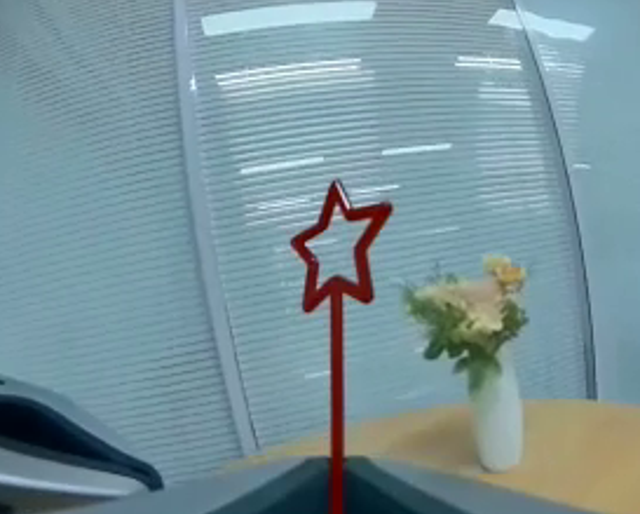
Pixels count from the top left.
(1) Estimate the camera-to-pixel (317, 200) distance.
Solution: I'd say 87.6 cm.
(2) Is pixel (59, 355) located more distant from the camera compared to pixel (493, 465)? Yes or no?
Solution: yes
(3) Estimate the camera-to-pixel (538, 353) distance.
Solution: I'd say 91.6 cm.
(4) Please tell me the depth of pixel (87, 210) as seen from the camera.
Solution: 80.8 cm or so.
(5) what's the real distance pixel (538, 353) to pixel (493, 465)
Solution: That's roughly 61.0 cm.
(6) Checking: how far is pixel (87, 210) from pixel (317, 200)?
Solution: approx 58.4 cm
